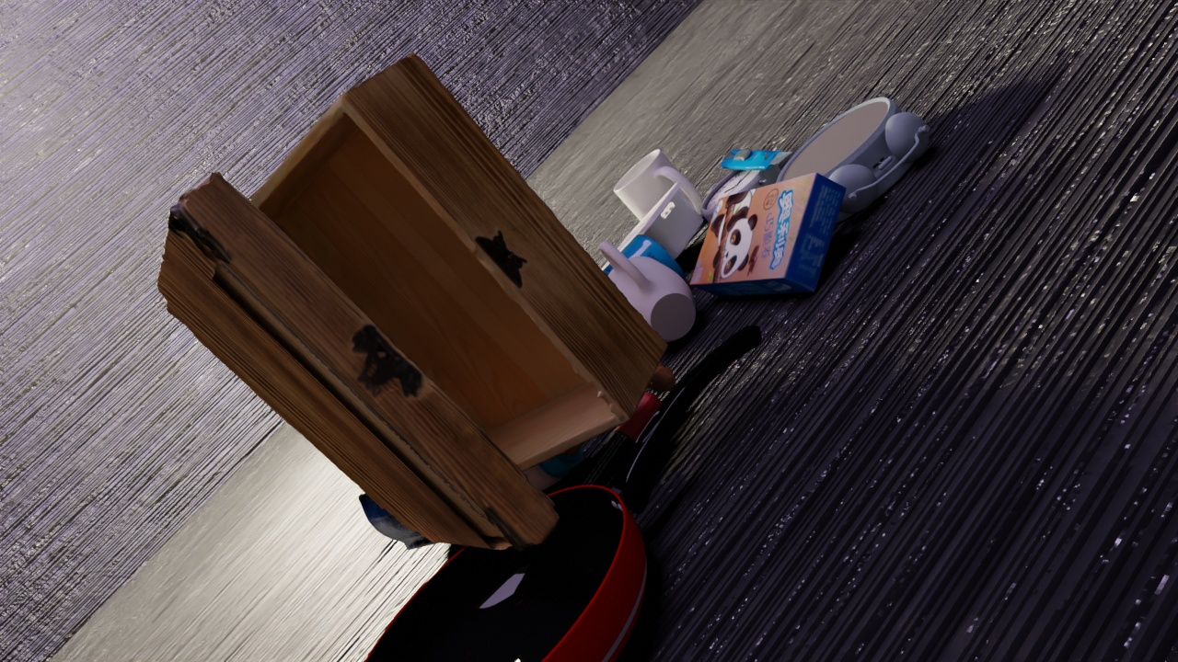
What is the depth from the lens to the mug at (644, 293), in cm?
76.6
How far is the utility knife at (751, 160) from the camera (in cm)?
87.3
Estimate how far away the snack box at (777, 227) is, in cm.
70.4
